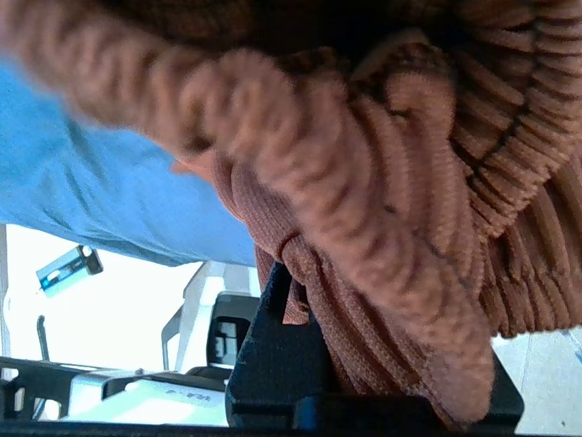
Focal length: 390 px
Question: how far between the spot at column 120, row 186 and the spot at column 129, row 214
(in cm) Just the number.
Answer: 3.3

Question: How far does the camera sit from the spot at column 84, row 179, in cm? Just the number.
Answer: 46.0

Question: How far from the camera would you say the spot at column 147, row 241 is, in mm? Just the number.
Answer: 464

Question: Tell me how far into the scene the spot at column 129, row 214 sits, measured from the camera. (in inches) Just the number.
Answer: 17.9

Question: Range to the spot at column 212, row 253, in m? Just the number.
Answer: 0.428

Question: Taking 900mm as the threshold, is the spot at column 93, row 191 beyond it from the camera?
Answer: no

